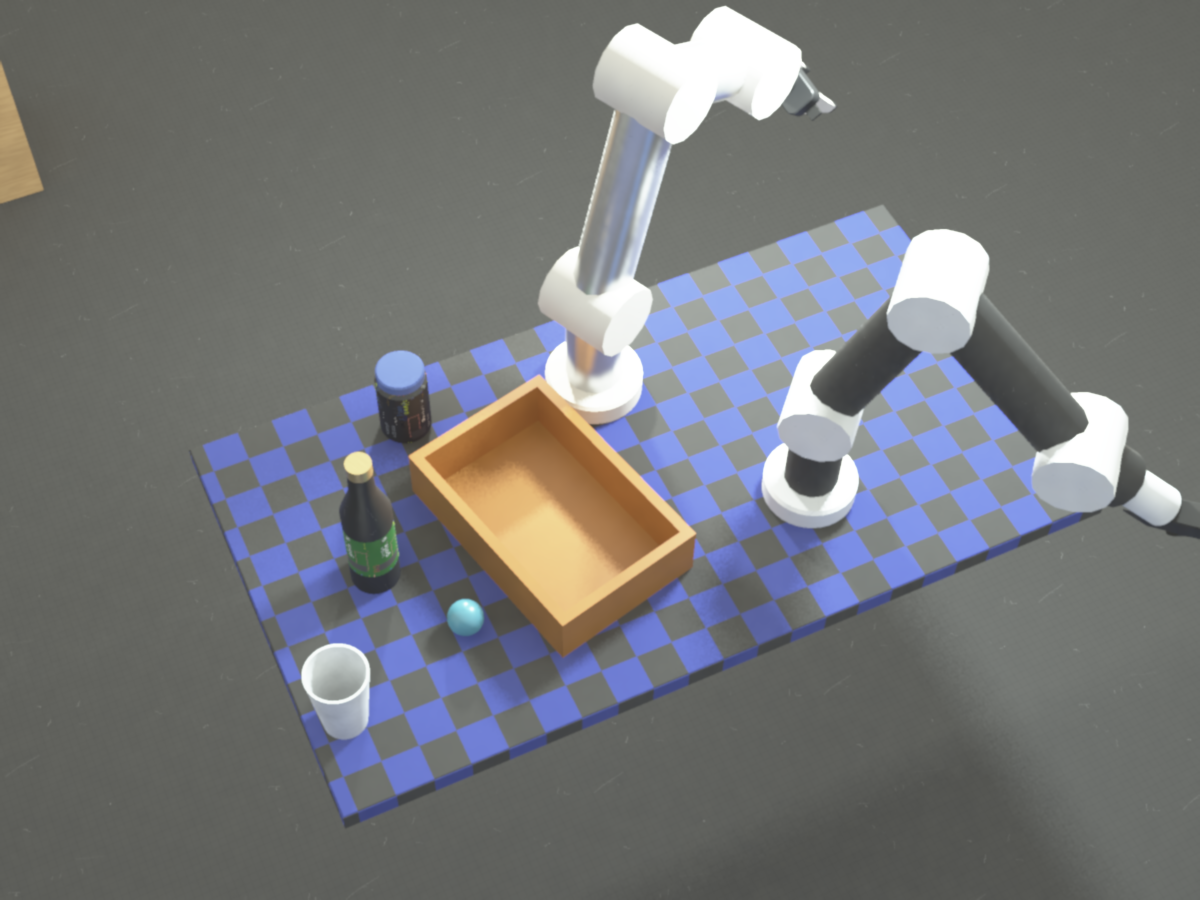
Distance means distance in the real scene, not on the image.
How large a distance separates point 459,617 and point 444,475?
0.221 m

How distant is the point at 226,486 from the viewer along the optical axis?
7.486 feet

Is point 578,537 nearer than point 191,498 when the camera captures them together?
Yes

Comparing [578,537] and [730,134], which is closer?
[578,537]

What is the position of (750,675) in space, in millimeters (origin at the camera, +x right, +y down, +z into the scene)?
(234, 351, 2865)

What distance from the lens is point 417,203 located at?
342.4 centimetres

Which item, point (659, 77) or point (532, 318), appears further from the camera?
point (532, 318)

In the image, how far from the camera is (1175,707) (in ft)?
9.328

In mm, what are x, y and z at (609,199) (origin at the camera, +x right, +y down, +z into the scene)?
(11, -287, 2109)

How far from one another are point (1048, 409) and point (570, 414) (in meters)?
0.601

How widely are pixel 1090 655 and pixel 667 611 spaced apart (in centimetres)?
99.6

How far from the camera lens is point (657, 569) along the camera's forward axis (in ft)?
7.082

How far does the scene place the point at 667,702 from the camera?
283.6 cm

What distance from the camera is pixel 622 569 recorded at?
2217 mm

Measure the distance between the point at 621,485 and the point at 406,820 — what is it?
76.5cm

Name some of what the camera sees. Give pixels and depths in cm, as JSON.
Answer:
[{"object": "ball", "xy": [465, 617], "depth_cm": 213.3}, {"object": "jar", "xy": [402, 397], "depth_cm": 224.2}]

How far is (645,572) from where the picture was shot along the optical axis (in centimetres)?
214.1

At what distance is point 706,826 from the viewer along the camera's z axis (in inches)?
107.04
